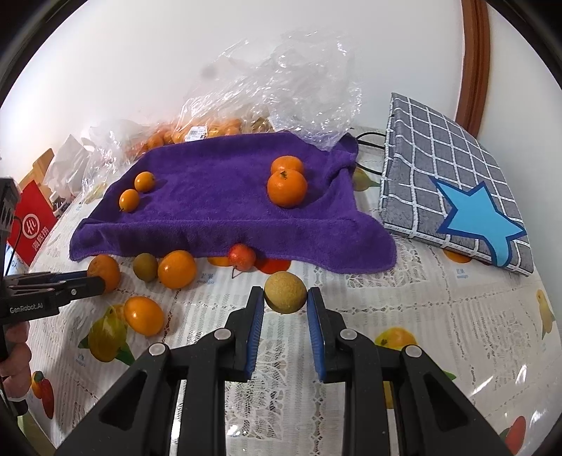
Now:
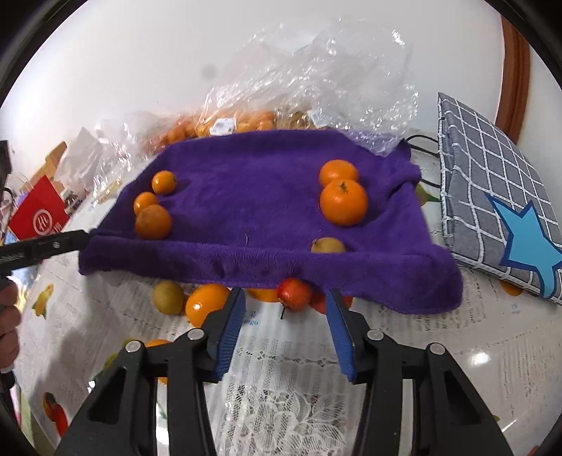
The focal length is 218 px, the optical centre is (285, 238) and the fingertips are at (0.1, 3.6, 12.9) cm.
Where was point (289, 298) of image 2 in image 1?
[236, 259]
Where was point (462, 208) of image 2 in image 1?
[400, 188]
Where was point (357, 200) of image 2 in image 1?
[296, 184]
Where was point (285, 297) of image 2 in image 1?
[233, 258]
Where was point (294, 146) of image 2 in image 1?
[254, 147]
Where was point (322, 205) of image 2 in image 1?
[269, 191]
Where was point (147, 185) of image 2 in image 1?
[130, 183]
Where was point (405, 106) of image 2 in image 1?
[349, 106]
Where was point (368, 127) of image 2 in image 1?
[318, 127]
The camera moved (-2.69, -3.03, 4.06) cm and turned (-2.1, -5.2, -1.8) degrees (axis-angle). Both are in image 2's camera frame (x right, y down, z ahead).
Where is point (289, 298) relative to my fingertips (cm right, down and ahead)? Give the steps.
Match in image 1: (236, 259)
Lens distortion: small
Without the rotation = (236, 259) rotated by (2.1, 5.2, 1.8) degrees = (256, 249)
Parallax in y = 249 - 298 = -49 px
Pixels from centre = 249 - 238 = 11 px
Depth = (focal length * move down - pixels from centre * move ahead) / parallax = (218 * (-3.03) - 11 * 4.06) / (-49) = (-660.54 - 44.66) / (-49) = -705.2 / (-49) = 14.4 cm
Right of the camera = (x - centre x) * depth / focal length = (289 - 285) * 14.4 / 218 = 0.3 cm
Down from the camera = (y - centre y) * depth / focal length = (298 - 238) * 14.4 / 218 = 4.0 cm
From the fingertips = (right, down, depth) - fingertips = (0.3, 4.0, 14.4) - (0.1, 3.6, 12.9) = (0.2, 0.4, 1.5) cm
Between the fingers? maybe
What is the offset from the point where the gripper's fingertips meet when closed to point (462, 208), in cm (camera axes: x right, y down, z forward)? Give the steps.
Match in image 1: (400, 188)
Lens distortion: too large to triangulate
Depth by eye ~ 17.0 cm
Right of the camera ~ 18.6 cm
Down from the camera ~ -3.2 cm
From the fingertips = (right, down, depth) - fingertips = (18.6, -3.2, 17.0) - (0.1, 3.6, 12.9) = (18.5, -6.8, 4.1) cm
Between the fingers? no
